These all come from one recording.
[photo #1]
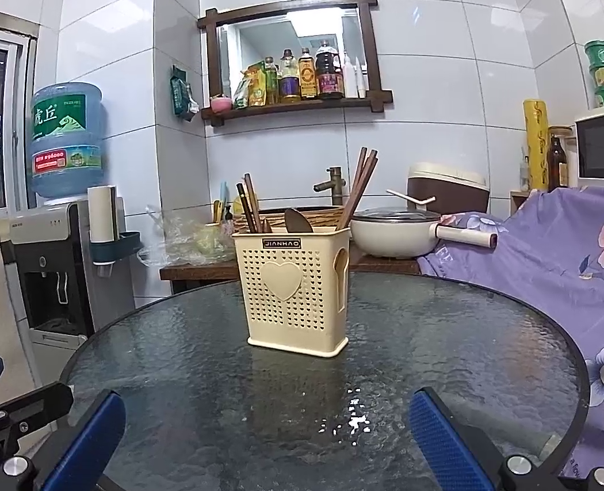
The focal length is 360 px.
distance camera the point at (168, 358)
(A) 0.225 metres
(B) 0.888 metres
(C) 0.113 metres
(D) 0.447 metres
D

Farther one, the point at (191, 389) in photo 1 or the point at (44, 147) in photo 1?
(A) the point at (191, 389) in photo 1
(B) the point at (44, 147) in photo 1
B

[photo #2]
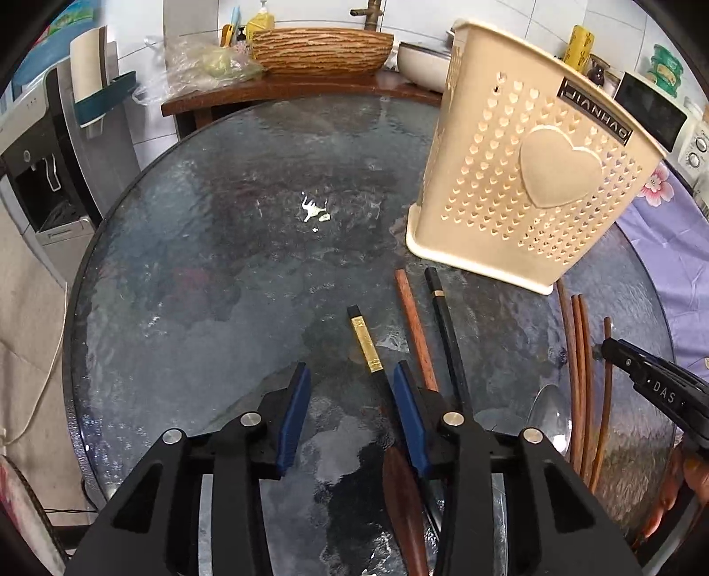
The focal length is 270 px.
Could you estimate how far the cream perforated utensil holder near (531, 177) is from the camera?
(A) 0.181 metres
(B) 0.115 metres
B

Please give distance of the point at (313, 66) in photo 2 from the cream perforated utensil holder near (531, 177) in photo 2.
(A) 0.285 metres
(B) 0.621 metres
B

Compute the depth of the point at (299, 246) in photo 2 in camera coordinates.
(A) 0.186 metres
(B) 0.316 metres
A

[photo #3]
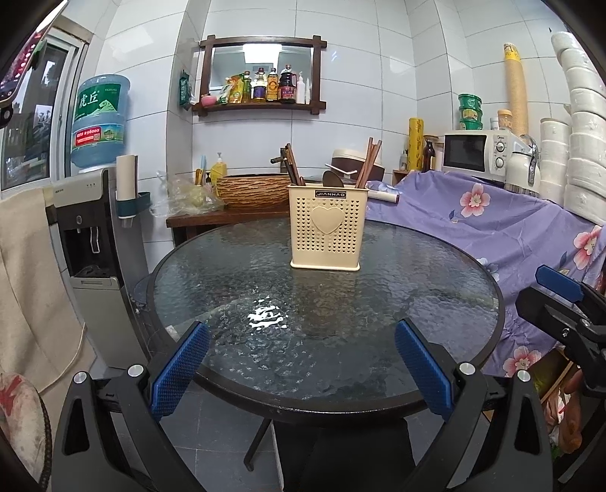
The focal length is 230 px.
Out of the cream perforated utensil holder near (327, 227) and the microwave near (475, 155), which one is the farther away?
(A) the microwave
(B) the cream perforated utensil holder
A

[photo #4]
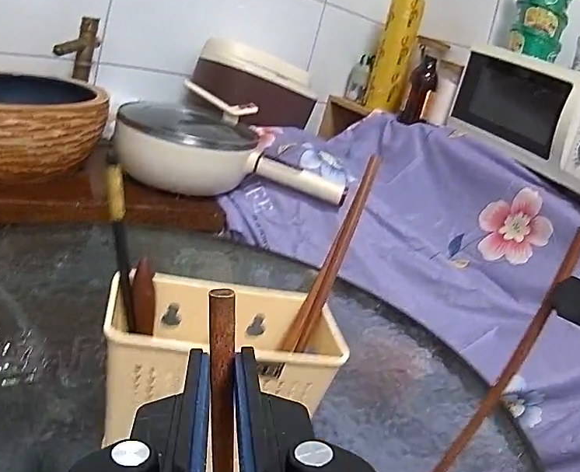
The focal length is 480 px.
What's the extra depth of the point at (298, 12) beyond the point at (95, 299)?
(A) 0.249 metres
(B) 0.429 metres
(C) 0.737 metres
C

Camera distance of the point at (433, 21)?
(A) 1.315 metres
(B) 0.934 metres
A

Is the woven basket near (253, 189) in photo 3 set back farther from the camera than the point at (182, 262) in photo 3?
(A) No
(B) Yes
B

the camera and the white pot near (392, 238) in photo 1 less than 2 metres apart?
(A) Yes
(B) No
A

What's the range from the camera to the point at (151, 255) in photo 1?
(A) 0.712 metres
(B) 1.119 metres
B

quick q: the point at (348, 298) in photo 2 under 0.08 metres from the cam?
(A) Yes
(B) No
B

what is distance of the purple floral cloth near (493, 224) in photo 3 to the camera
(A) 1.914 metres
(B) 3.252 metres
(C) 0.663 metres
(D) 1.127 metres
C

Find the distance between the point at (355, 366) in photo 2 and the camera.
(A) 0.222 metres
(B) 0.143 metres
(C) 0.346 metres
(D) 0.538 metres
B

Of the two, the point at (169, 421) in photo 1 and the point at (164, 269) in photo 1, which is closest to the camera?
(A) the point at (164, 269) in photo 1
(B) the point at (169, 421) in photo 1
B

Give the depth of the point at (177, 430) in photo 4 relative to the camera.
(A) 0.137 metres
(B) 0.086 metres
B

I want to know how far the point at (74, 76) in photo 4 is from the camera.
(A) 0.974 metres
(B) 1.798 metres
A

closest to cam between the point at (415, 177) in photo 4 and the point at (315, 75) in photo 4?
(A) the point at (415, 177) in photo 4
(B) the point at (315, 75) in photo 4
A

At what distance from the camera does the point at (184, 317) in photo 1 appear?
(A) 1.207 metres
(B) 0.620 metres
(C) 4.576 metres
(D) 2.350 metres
B

